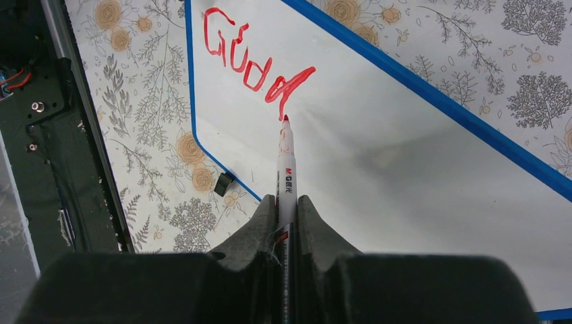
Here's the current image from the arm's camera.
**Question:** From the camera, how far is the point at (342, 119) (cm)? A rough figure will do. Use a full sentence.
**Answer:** Along the camera's viewing axis, the point at (342, 119) is 17 cm out.

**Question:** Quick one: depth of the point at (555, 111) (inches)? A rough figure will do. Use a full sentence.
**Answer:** The depth of the point at (555, 111) is 12 in.

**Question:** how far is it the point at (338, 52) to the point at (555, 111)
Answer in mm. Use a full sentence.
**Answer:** The real-world distance between the point at (338, 52) and the point at (555, 111) is approximately 292 mm.

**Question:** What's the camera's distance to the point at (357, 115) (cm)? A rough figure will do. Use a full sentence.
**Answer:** Measured from the camera, the point at (357, 115) is 16 cm away.

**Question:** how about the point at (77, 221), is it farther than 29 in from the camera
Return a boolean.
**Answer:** False

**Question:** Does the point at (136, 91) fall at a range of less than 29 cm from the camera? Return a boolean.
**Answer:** False

